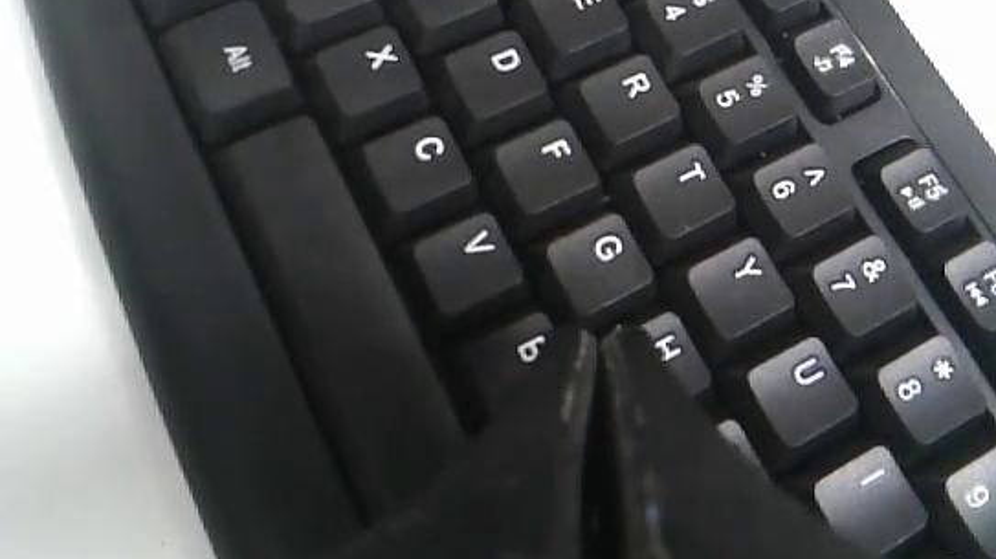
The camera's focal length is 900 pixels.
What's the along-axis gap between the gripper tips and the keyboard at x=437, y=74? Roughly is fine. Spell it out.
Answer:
five centimetres
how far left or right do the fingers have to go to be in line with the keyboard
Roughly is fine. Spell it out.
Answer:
three centimetres to the left
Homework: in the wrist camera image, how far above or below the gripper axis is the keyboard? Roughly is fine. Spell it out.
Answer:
four centimetres up
